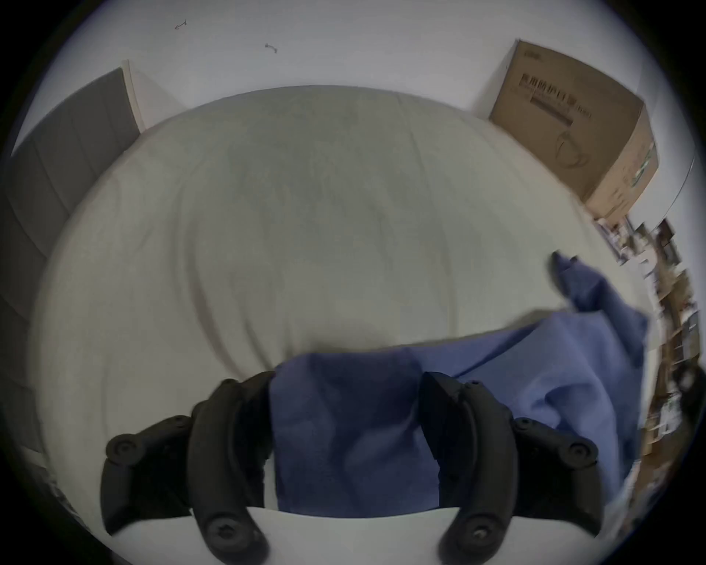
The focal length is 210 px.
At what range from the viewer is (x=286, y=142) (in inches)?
8.44

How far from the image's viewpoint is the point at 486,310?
0.408ft

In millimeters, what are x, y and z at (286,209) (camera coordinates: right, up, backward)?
(-52, 57, -151)

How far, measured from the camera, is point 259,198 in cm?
15.6

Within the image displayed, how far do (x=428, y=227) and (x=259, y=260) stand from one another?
0.13 m

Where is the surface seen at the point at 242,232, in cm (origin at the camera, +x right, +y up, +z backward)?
(-8.1, 3.7, -13.7)

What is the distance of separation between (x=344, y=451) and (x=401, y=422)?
1.53 inches

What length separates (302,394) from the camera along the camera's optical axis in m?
0.11

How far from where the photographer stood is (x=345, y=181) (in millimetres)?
177

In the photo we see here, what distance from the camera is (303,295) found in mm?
118

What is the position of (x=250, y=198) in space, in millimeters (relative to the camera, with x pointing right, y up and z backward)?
(-88, 73, -156)

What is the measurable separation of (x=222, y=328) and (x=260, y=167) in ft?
0.54

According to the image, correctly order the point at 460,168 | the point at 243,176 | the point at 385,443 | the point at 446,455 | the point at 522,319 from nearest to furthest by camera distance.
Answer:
the point at 446,455, the point at 385,443, the point at 522,319, the point at 243,176, the point at 460,168

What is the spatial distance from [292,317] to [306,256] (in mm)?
42

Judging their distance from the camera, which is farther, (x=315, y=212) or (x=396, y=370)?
(x=315, y=212)

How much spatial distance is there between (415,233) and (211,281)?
148 millimetres

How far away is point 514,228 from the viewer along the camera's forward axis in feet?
0.59

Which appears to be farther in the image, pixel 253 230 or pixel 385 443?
pixel 253 230

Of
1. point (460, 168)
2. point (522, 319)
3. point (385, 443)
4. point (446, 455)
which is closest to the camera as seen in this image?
point (446, 455)

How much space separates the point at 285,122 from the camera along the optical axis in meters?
0.26

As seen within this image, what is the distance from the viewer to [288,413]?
100 mm

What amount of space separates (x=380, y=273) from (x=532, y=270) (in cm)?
15.5
